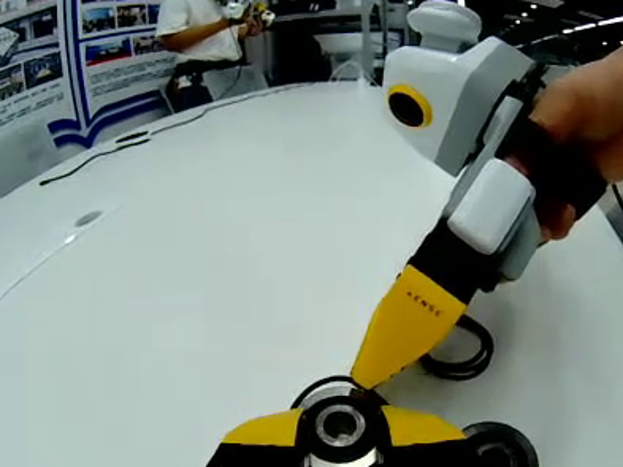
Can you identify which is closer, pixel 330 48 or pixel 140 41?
pixel 140 41

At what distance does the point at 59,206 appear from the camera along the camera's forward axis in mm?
434

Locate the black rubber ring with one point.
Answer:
(333, 385)

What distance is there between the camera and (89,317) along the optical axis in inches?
8.16

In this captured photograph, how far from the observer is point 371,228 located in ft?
0.925

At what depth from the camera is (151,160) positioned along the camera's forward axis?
0.569 m

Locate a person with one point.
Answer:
[205, 18]

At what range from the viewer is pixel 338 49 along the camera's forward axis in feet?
7.615

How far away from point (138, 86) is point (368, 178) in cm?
239.1

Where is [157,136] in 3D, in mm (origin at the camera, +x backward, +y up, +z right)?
(-774, 251, -395)

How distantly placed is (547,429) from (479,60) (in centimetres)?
17.5

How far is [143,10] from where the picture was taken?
6.006 ft

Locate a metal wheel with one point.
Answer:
[343, 437]

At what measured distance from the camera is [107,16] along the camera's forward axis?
1.596m

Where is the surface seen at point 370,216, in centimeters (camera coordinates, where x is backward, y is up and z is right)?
(-30.2, 1.6, 5.3)

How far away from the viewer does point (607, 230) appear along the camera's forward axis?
24.9 cm

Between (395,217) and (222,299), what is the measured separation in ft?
0.549

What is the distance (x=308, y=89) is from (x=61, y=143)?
1631 millimetres

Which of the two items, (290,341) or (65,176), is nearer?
(290,341)

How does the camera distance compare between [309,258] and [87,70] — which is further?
[87,70]
